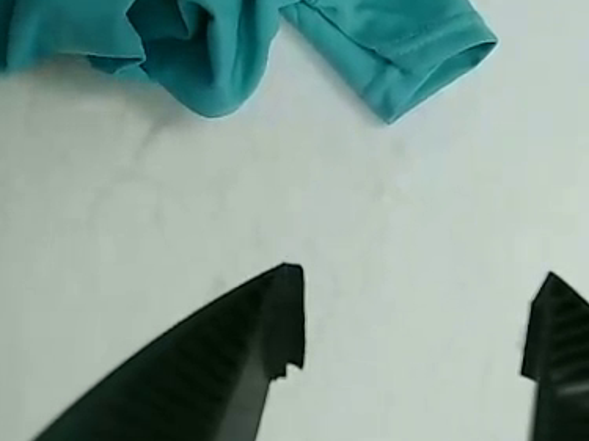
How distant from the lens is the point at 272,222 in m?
0.27

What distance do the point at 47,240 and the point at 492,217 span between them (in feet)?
0.56

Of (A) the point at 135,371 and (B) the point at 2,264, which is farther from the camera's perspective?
(B) the point at 2,264

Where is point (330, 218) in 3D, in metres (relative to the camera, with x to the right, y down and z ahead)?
(0.014, -0.001, 0.277)

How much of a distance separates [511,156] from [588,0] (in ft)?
0.27

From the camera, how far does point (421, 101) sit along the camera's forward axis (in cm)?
28.1

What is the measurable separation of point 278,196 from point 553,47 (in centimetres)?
14.0

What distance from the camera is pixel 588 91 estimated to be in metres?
0.30

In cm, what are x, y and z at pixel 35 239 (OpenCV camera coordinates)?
(-9.1, 0.6, 25.8)

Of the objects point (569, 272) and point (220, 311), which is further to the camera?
point (569, 272)

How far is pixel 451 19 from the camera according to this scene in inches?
10.67

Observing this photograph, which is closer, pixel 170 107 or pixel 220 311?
pixel 220 311

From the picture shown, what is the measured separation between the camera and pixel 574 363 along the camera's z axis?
10.5cm

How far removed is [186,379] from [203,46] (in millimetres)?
166

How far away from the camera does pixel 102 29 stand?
0.760 ft

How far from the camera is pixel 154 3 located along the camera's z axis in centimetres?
24.8

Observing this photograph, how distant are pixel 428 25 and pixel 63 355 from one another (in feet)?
0.60

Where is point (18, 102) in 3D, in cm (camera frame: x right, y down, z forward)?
(-9.9, -4.3, 26.2)

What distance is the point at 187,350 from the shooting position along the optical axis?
0.11 m

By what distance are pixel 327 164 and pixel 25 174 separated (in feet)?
0.36

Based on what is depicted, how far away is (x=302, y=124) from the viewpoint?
279 mm
